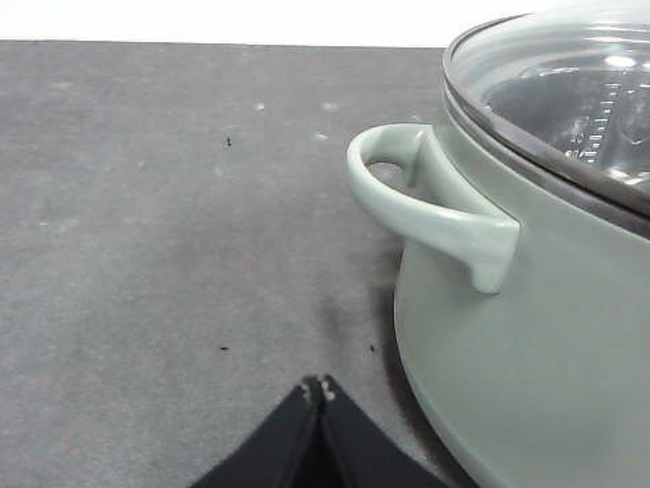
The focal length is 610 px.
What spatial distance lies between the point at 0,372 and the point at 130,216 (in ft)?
0.468

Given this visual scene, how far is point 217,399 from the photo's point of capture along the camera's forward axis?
26.9 cm

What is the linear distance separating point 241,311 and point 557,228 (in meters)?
0.192

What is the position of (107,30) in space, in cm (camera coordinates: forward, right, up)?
(70.9, -24.6, 24.1)

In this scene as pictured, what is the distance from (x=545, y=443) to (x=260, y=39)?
0.638 meters

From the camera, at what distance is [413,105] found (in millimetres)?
578

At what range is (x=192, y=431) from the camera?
0.253 metres

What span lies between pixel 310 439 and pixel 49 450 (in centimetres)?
18.0

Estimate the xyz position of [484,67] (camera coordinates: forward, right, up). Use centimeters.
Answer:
(25.7, 6.5, 7.2)

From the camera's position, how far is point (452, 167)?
0.201m

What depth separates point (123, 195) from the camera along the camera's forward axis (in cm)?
41.6

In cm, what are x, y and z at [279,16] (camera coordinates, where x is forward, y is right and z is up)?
(72.2, -5.2, 26.1)

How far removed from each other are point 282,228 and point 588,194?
0.828 ft

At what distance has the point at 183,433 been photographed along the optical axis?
0.252 meters

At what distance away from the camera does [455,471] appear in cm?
24.2

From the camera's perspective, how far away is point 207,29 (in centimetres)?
72.0

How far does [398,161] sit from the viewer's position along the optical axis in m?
0.226

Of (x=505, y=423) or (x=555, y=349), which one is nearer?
(x=555, y=349)

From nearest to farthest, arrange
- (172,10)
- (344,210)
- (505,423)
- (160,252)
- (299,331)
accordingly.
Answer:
(505,423) < (299,331) < (160,252) < (344,210) < (172,10)

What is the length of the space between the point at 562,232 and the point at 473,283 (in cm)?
3.4

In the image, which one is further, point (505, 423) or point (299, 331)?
point (299, 331)

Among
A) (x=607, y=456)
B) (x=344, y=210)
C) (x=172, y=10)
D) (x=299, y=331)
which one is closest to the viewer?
(x=607, y=456)
